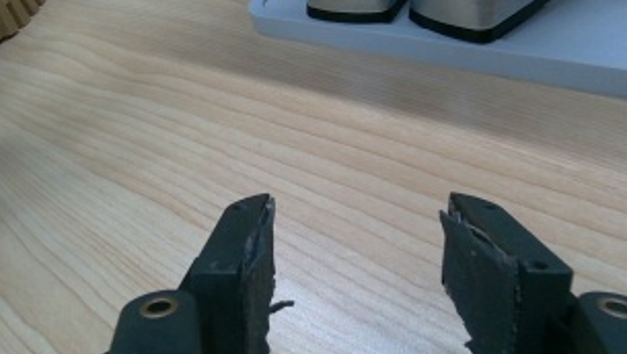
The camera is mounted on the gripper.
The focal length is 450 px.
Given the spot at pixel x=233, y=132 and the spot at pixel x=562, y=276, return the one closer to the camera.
The spot at pixel x=562, y=276
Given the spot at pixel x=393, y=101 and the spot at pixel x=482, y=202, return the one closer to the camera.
The spot at pixel x=482, y=202
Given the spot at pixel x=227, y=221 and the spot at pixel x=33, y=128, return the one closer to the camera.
The spot at pixel x=227, y=221
